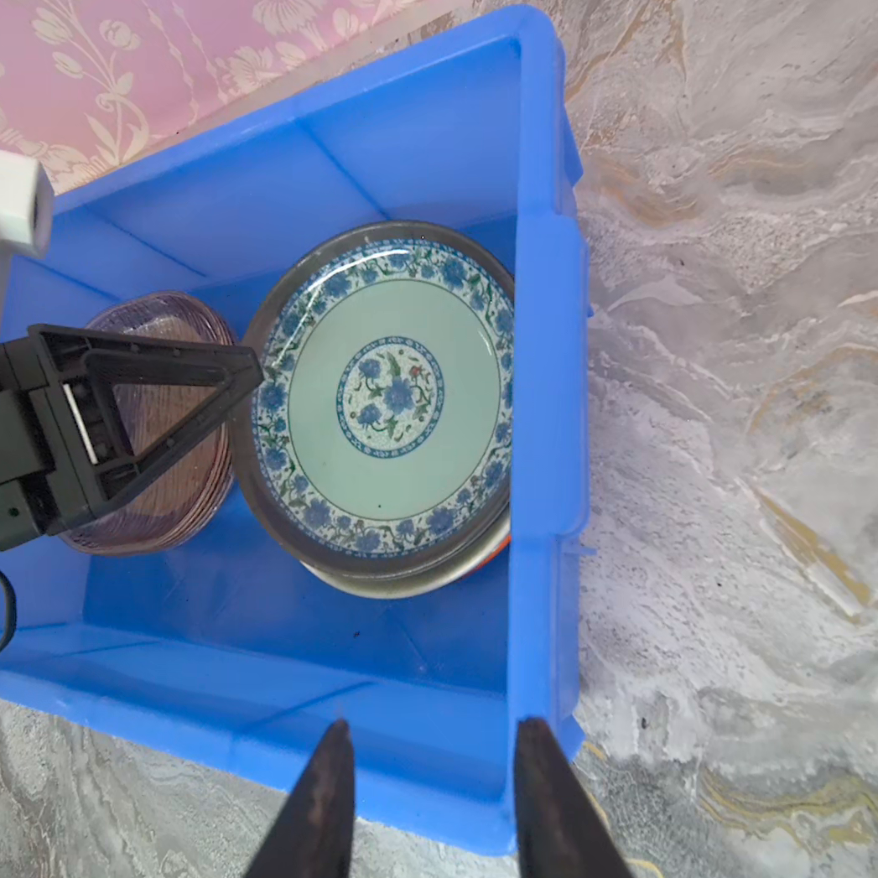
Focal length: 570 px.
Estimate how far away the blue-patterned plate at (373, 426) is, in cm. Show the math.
Real span ≈ 15.4 cm
Edges: (368, 578), (376, 225)
Span in the image = √((376 - 368)² + (578 - 225)²) = 353 px
Distance from the camera = focal length × real span / span in the image = 570 × 15.4 / 353 = 24.9 cm
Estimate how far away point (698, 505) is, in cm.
22.7
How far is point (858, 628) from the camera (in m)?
0.196
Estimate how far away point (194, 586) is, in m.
0.339
